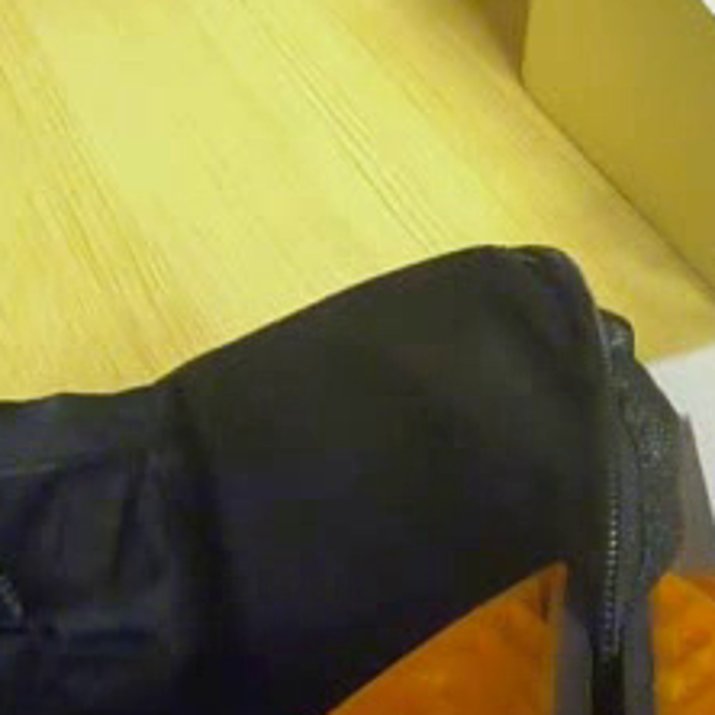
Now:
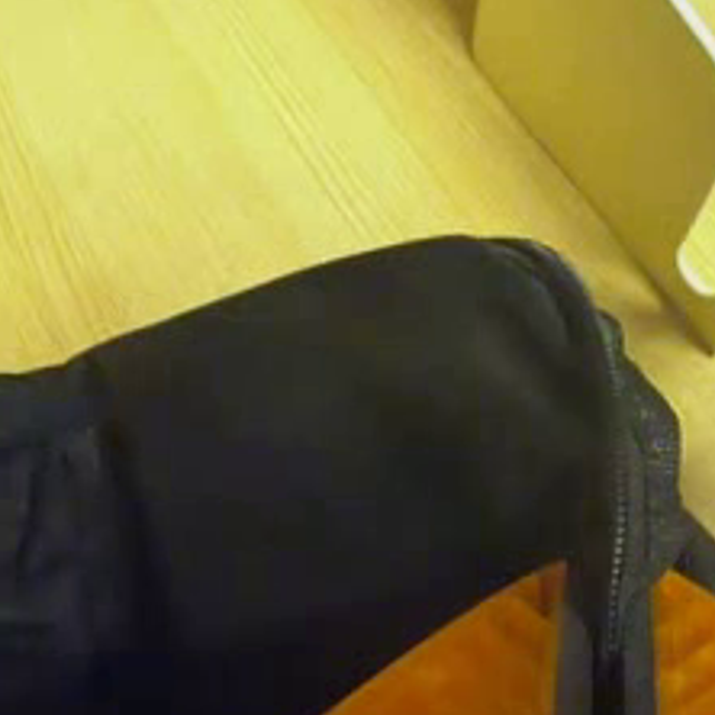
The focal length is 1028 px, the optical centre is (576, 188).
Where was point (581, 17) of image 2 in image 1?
[629, 40]
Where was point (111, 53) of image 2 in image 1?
[178, 90]
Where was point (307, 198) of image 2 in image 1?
[377, 220]
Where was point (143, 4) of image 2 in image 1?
[205, 44]
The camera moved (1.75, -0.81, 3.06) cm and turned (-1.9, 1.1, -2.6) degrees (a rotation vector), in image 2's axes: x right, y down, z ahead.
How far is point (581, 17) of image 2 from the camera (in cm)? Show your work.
In image 1: (629, 40)
Lens distortion: too large to triangulate
Depth ≈ 42.2 cm
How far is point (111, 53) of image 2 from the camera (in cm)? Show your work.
In image 1: (178, 90)
Lens distortion: too large to triangulate
Depth ≈ 48.1 cm
